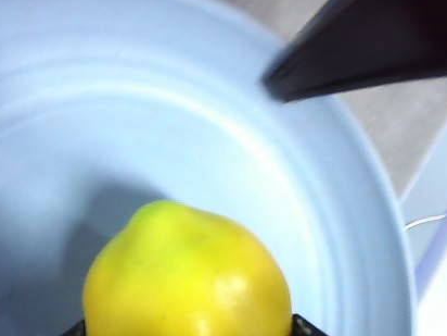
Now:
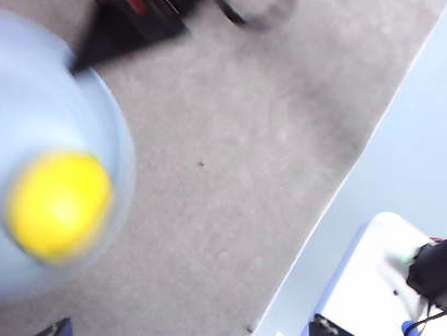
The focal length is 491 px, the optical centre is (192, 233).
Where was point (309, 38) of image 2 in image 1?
out of view
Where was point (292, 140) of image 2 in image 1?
hidden
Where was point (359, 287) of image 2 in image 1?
out of view
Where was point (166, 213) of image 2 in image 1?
hidden
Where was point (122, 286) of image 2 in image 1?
hidden
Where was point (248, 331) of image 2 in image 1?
hidden
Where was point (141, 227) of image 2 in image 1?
hidden
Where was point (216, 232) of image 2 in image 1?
hidden
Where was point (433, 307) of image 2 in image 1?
out of view
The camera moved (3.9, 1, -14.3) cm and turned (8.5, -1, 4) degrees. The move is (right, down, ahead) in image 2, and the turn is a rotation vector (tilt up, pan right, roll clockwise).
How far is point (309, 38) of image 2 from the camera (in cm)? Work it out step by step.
Match in image 1: out of view, so can't triangulate
Depth ~ 58.5 cm
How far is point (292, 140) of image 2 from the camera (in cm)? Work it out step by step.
Match in image 1: hidden, so can't triangulate
Depth ~ 52.1 cm
